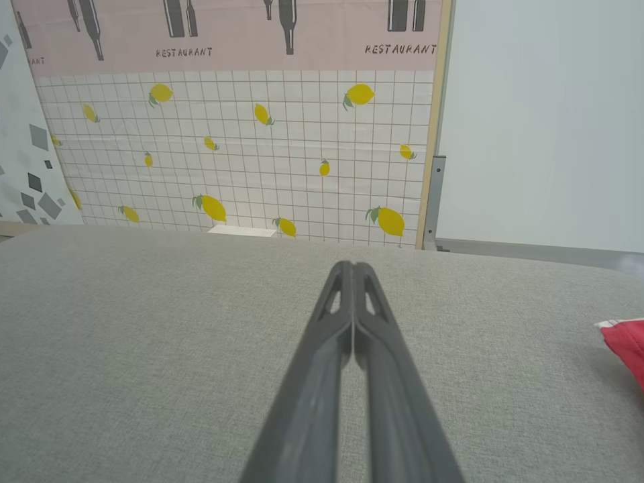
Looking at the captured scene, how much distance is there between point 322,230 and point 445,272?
0.650m

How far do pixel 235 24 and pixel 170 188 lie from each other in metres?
0.546

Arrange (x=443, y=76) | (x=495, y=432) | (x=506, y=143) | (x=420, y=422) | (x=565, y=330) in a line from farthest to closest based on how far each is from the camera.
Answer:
1. (x=506, y=143)
2. (x=443, y=76)
3. (x=565, y=330)
4. (x=495, y=432)
5. (x=420, y=422)

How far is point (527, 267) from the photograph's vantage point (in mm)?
439

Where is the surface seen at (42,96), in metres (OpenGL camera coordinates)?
(-0.903, 0.470, -1.090)

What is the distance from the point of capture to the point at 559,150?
35.27 inches

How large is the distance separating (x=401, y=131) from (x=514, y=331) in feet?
2.182

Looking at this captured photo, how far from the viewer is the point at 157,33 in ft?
3.002

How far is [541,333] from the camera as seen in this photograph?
0.317 metres

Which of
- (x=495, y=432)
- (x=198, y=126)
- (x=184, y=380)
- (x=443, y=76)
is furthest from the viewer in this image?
(x=198, y=126)

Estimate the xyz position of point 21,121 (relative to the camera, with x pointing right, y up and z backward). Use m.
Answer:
(-1.028, 0.411, -1.155)

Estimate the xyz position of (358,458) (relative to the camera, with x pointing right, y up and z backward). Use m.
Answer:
(0.025, -0.146, -0.223)

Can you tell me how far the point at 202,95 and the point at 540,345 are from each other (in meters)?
0.997

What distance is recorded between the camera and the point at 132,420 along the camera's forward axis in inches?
10.13

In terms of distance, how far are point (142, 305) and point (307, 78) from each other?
72.0 centimetres

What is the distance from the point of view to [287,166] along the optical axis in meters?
0.989

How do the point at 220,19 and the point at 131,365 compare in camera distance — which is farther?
the point at 220,19

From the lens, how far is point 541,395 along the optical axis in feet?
0.835

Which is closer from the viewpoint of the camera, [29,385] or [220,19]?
[29,385]

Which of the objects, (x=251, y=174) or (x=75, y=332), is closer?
(x=75, y=332)

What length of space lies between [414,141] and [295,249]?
1.779ft

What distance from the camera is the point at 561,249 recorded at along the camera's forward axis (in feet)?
3.362

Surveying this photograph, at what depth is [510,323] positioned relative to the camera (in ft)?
1.088
